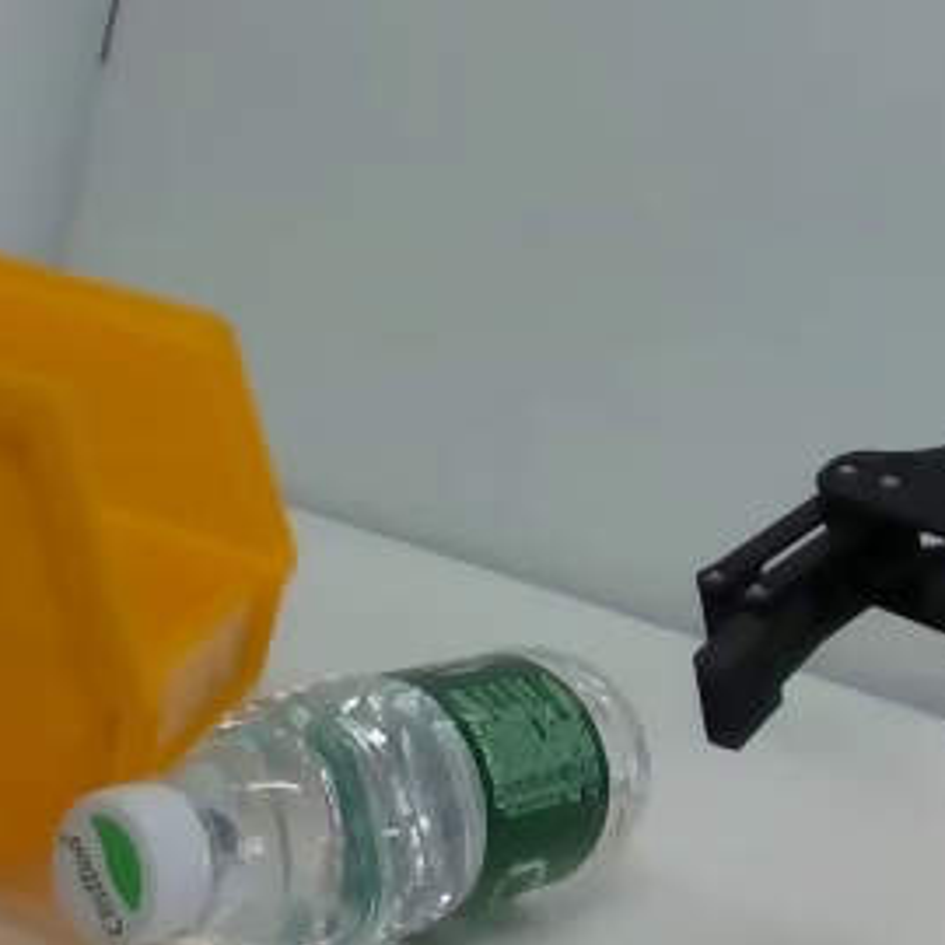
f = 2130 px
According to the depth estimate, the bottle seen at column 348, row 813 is 0.469 m from the camera.
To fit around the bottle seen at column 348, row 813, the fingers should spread 0.059 m.
